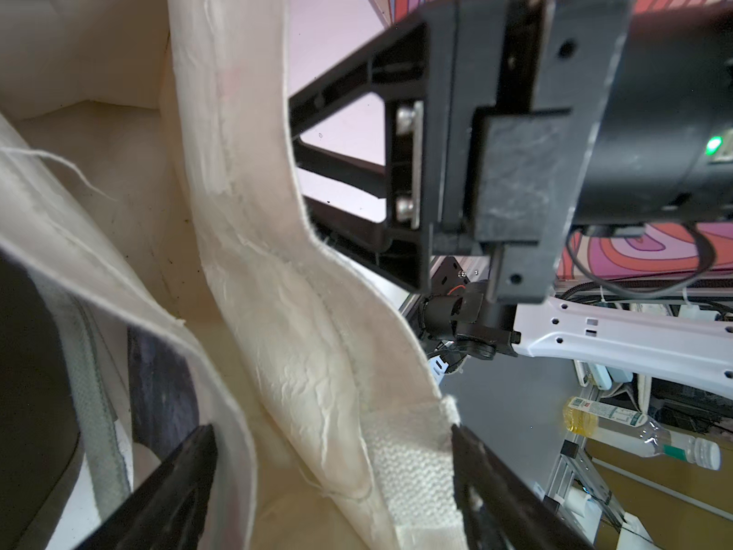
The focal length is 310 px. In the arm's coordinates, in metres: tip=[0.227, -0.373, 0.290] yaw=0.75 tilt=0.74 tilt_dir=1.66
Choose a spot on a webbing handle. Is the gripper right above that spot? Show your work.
Webbing handle: pixel (407, 452)
Going straight down, the gripper lands at: (207, 342)
Error right in the picture: about 0.021 m
Error up in the picture: about -0.003 m
Picture right, in the arm's axes = (cos(yaw), sin(yaw)) = (cos(0.75), sin(0.75)) = (0.732, 0.682)
Picture up, in the arm's axes = (-sin(yaw), cos(yaw)) = (-0.682, 0.732)
Move = error right * picture right + error up * picture up = 0.021 * (0.732, 0.682) + (-0.003) * (-0.682, 0.732) = (0.017, 0.012) m
Goal = tip + move = (0.227, -0.373) + (0.017, 0.012) = (0.244, -0.361) m
Length of the move = sqrt(0.017^2 + 0.012^2) = 0.021 m
Lined up (within 0.02 m)? 0.021 >= 0.02, so no
